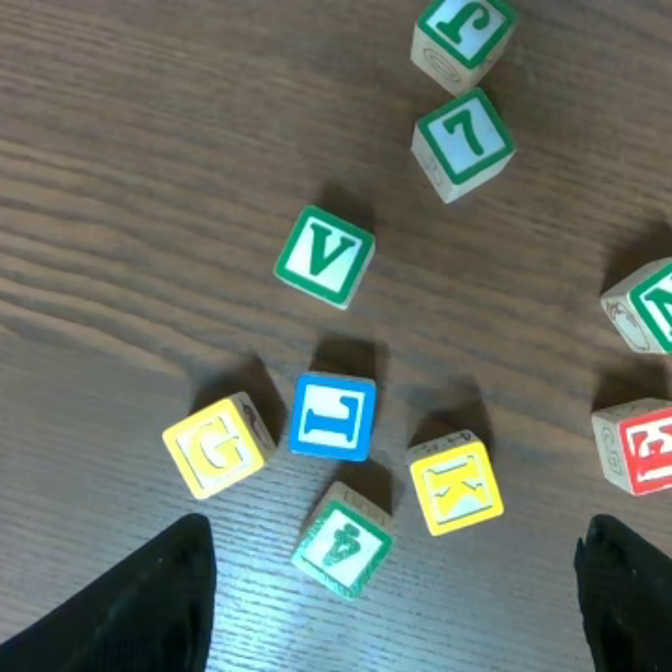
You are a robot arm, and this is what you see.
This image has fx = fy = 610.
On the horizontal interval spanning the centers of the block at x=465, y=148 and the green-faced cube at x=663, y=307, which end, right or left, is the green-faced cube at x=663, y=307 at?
right
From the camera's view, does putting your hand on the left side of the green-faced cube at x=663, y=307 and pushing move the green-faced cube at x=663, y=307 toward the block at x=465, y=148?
no
